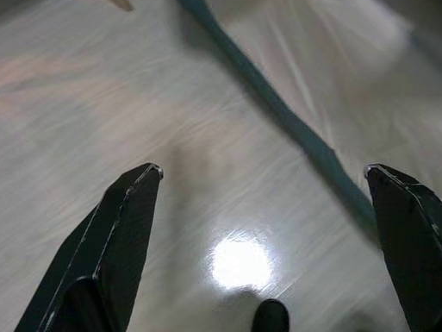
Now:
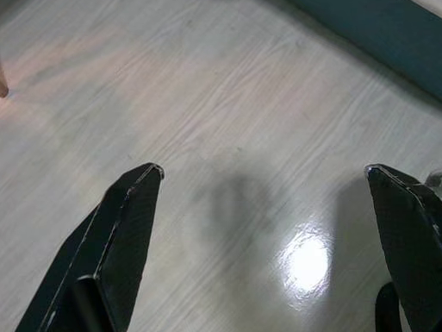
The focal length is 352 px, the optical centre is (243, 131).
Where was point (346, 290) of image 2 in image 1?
[233, 300]
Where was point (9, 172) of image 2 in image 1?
out of view
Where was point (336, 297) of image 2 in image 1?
[225, 304]
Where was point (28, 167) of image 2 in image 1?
[2, 162]
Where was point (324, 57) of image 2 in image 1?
[258, 124]
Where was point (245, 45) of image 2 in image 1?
[201, 99]
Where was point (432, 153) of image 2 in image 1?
[314, 214]
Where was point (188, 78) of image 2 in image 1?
[151, 116]
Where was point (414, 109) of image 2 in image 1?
[311, 180]
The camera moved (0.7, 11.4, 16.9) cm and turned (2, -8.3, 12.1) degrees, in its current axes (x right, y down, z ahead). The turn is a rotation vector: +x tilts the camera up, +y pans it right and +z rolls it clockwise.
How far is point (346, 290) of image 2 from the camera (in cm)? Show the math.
Match in image 1: (233, 300)
Lens distortion: small
Without the rotation = (233, 300) rotated by (-2, 8.3, -12.1) degrees = (322, 311)
Shift in x = 322 - 346 = -24 px
Pixels from centre = 322 - 243 = 79 px
Depth = (focal length * move right - pixels from centre * move ahead) / shift = (352 * 0.7 - 79 * 16.9) / (-24) = (246.4 - 1335.1) / (-24) = -1088.7 / (-24) = 45.4 cm
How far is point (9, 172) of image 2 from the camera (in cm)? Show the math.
Match in image 1: out of view, so can't triangulate
Depth by eye ≈ 57.8 cm
